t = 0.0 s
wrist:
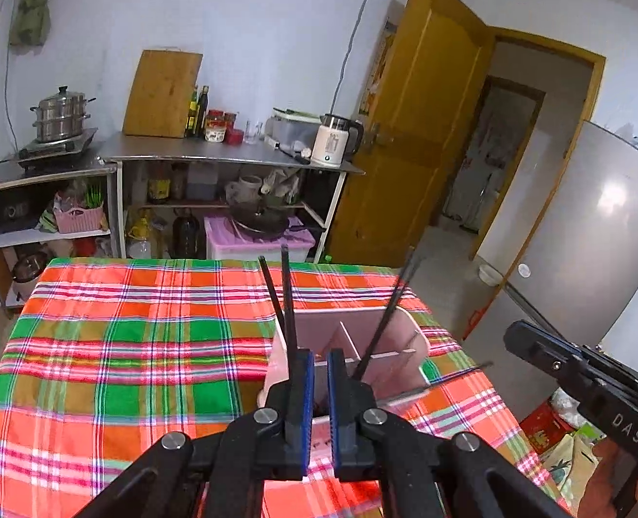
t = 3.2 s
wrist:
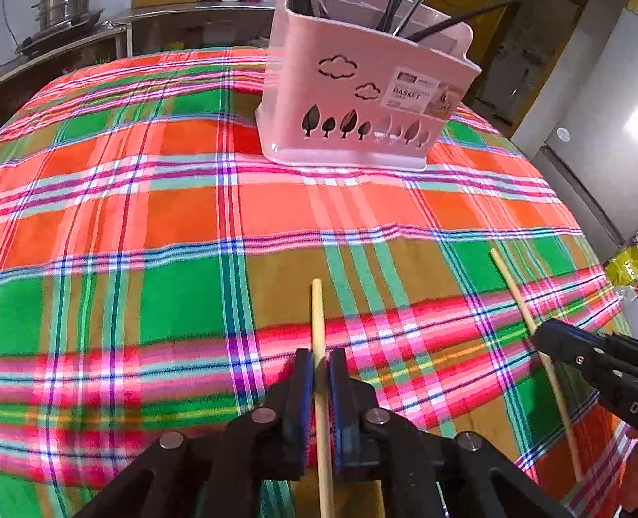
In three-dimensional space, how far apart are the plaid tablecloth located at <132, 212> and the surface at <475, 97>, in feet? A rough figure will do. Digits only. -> 12
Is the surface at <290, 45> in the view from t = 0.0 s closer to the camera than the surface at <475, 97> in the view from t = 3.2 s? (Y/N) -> Y
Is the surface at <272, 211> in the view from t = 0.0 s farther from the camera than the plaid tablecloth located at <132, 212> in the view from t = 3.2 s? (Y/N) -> Y
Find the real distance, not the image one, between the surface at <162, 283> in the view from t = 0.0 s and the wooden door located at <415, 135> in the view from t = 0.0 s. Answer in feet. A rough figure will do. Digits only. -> 5
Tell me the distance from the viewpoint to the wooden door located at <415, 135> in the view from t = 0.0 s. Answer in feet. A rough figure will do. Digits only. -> 5
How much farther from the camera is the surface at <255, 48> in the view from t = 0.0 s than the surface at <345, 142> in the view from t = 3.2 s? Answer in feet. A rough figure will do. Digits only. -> 3
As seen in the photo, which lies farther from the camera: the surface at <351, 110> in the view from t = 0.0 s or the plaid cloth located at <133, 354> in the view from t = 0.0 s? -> surface at <351, 110> in the view from t = 0.0 s
